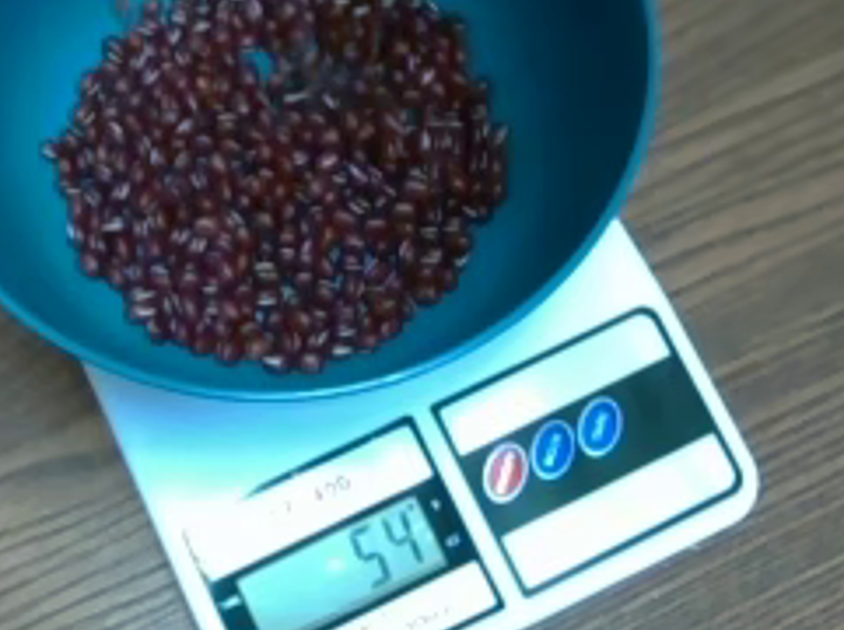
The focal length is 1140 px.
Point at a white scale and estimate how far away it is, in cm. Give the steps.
Pixel: (390, 519)
Edge pixels: (174, 564), (688, 341)
Span in the image = √((688 - 174)² + (564 - 341)²) = 560 px
Actual span ≈ 15.1 cm
Distance from the camera = focal length · actual span / span in the image = 1140 · 15.1 / 560 = 30.7 cm
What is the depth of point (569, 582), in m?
0.30
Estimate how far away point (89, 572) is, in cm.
31.5
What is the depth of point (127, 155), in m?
0.30
